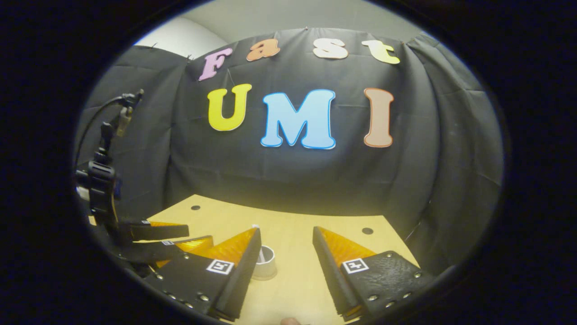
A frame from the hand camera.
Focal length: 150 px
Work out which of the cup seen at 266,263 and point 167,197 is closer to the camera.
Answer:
It's the cup seen at 266,263.
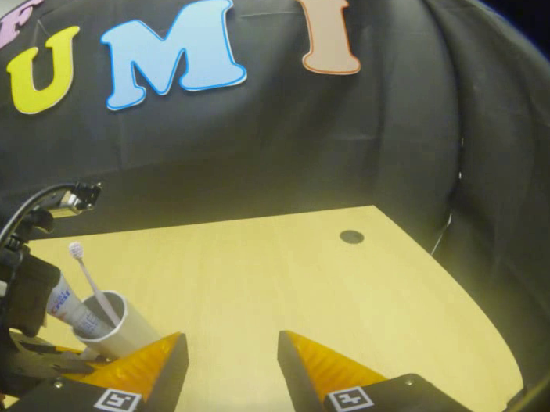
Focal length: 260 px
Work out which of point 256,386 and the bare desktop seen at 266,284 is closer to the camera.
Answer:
It's point 256,386.
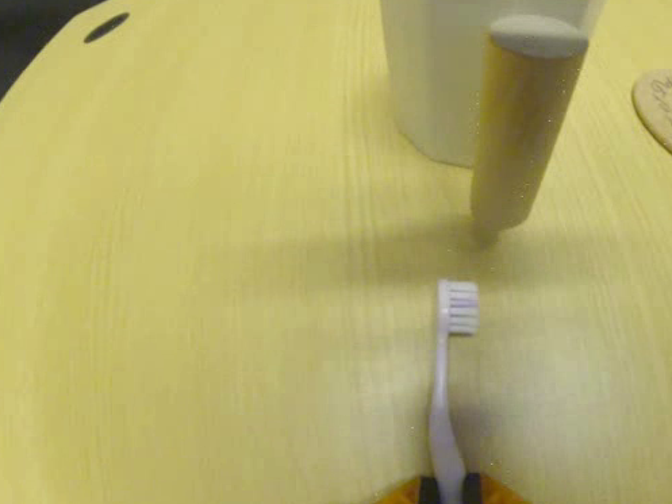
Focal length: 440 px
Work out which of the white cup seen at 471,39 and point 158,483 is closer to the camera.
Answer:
It's the white cup seen at 471,39.
